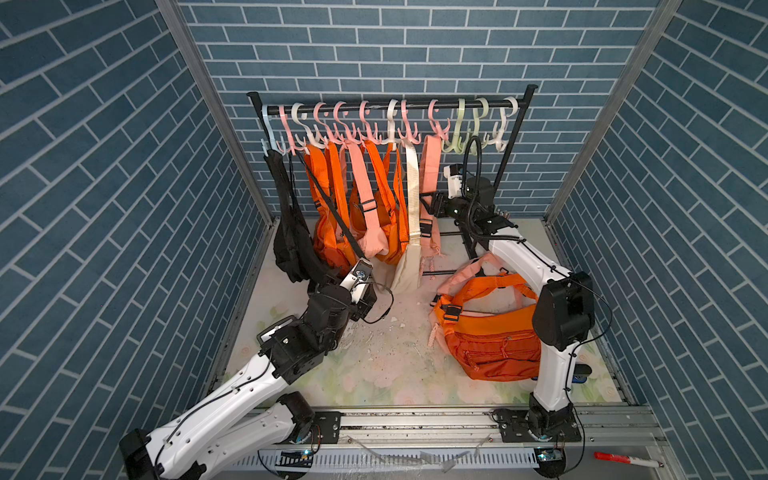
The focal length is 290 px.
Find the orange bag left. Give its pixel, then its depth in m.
(333, 241), 0.882 m
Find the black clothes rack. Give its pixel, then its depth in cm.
(265, 109), 64.4 cm
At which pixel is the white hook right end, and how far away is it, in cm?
(498, 139), 76.9 cm
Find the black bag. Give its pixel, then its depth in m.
(295, 255), 0.838 m
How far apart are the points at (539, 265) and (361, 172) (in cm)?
47.0
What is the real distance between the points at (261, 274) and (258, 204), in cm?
30.0
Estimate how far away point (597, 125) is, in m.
0.941
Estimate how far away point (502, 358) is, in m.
0.804
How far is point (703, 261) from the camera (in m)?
0.644
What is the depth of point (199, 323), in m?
0.832
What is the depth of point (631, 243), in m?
0.841
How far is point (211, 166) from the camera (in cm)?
89.8
